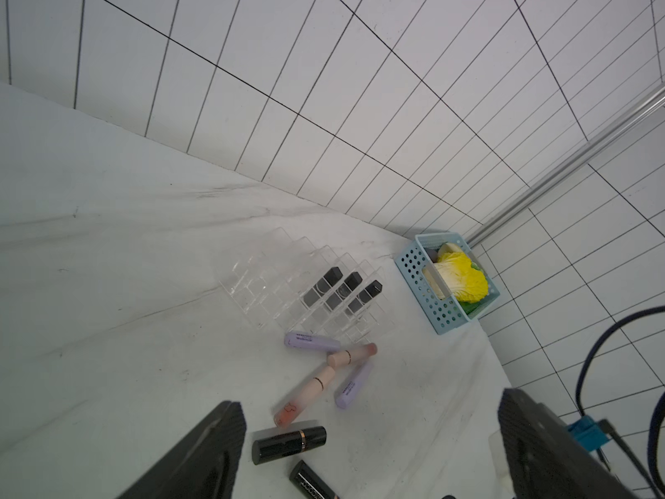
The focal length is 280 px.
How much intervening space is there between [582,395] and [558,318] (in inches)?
6.50

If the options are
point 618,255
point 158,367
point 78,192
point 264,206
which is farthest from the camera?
point 618,255

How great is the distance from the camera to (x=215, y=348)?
322 millimetres

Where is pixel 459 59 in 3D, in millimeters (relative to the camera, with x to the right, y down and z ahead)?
(218, -304, 462)

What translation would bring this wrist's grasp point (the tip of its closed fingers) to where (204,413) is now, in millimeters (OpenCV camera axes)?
(-132, 99, 188)

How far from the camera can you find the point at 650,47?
49.6cm

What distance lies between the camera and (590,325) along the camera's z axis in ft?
1.993

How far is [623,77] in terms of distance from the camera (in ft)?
1.772

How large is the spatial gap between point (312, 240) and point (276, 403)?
0.275m

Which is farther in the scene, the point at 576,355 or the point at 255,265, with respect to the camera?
the point at 576,355

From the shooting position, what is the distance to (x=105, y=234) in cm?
32.5

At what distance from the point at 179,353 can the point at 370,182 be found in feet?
1.547

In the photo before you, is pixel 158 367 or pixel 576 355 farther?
pixel 576 355

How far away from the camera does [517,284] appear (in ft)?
2.469

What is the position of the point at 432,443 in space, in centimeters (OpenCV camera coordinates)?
(15.7, 28.4, 42.6)

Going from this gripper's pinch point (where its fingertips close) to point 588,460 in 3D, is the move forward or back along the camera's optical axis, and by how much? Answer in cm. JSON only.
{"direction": "back", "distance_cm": 3.4}

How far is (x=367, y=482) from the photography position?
0.335 m

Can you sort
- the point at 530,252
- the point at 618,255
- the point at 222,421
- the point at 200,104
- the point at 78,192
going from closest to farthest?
1. the point at 222,421
2. the point at 78,192
3. the point at 200,104
4. the point at 618,255
5. the point at 530,252

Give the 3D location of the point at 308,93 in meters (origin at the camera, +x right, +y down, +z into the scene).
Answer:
(-0.037, -0.235, 0.457)

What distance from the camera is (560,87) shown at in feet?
1.751

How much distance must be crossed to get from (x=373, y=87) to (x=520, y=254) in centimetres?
61.4

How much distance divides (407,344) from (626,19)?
0.668 meters

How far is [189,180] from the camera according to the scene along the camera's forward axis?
0.435 metres

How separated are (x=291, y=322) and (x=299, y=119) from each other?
0.316 m

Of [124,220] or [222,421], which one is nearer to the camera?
[222,421]

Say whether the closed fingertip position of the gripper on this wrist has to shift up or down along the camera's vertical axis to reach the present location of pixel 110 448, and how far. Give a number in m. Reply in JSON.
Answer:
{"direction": "down", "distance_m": 0.096}

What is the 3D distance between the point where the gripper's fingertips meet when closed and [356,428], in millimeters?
321
